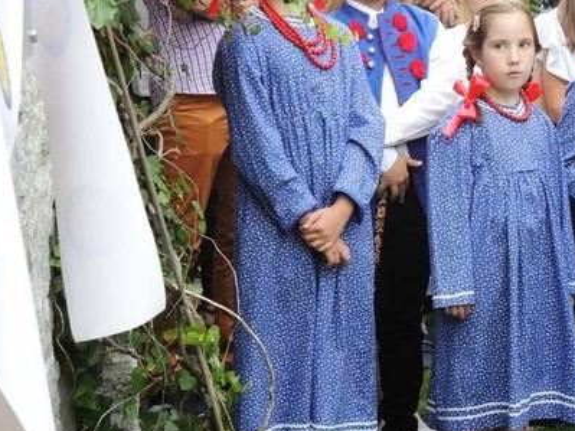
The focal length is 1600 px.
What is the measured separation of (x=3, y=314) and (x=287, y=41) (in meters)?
2.39

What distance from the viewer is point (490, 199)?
4.60m

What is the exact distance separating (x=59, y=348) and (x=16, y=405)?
172cm

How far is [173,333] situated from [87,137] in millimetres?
1048

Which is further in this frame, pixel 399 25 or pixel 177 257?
pixel 399 25

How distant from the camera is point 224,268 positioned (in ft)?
16.4

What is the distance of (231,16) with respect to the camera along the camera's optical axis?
12.7 ft

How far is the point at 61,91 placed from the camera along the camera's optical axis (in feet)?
8.86

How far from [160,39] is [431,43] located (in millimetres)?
955

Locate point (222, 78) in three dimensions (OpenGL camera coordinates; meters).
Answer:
(-0.18, 0.37, -4.39)

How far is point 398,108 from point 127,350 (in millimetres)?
1504

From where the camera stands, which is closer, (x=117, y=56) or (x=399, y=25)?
(x=117, y=56)

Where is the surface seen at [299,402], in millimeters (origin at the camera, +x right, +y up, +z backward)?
(31, -508, -4345)

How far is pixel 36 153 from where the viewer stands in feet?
11.1

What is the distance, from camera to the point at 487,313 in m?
4.61

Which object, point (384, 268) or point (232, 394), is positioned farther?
point (384, 268)

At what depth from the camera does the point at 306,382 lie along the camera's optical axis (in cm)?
435

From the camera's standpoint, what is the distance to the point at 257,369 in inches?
169

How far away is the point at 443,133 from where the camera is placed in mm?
4620

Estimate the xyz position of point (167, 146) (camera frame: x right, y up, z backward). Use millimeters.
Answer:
(-346, 201, -4659)

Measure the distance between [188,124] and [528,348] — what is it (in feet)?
4.06
